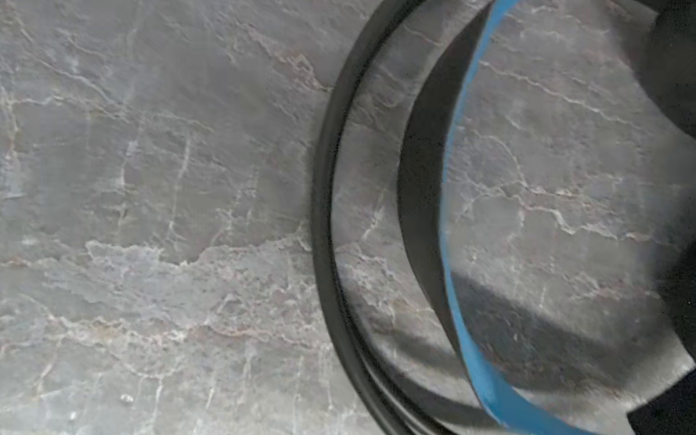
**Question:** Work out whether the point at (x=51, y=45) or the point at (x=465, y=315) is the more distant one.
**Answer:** The point at (x=465, y=315)

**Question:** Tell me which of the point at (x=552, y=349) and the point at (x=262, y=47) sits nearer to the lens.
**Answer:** The point at (x=262, y=47)

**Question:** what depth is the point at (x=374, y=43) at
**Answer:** 0.145 metres

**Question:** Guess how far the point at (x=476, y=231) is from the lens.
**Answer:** 0.186 metres

